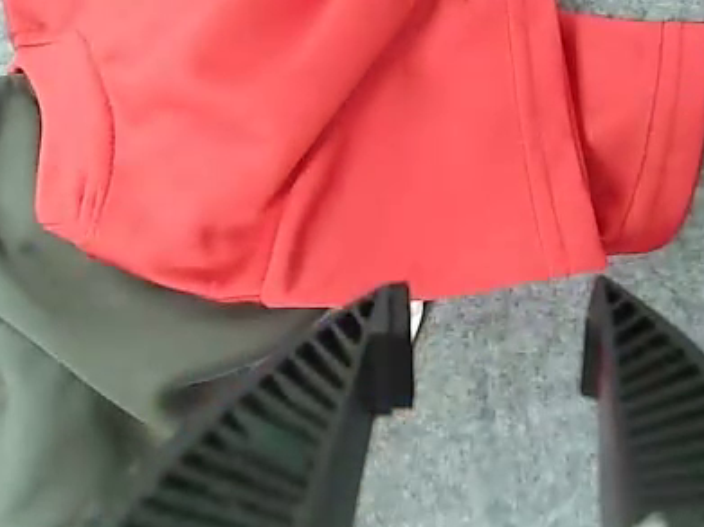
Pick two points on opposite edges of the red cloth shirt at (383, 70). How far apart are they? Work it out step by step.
Actual size ≈ 21.2 cm
Opposite edges: (43, 124), (689, 23)
Size in pixels = √((689 - 43)² + (124 - 23)²) = 654 px
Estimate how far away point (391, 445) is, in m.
0.273
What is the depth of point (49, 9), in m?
0.332
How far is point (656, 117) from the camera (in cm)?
26.6
